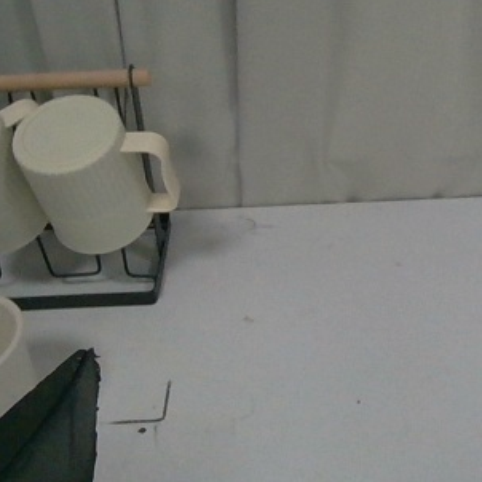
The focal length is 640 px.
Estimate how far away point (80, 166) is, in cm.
42.0
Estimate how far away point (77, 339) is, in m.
0.490
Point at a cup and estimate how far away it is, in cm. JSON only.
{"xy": [75, 150], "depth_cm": 42.6}
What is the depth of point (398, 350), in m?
0.471
